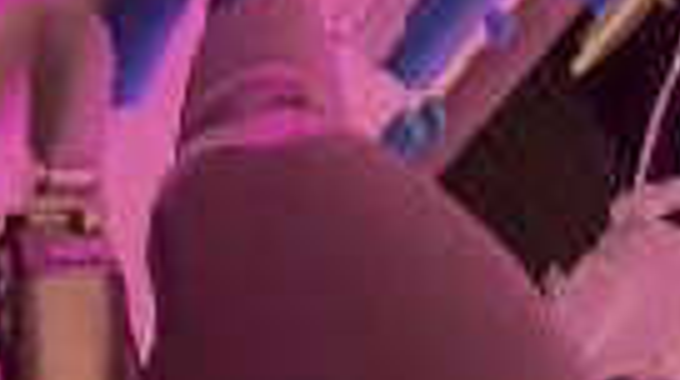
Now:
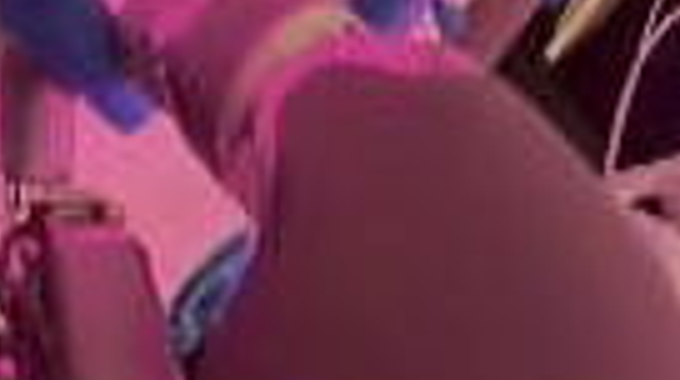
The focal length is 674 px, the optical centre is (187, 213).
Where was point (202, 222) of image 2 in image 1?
hidden
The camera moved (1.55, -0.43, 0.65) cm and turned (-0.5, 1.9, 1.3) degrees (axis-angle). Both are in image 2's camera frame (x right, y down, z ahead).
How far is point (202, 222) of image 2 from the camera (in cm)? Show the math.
Same point in image 1: hidden, so can't triangulate
Estimated depth ≈ 31.6 cm
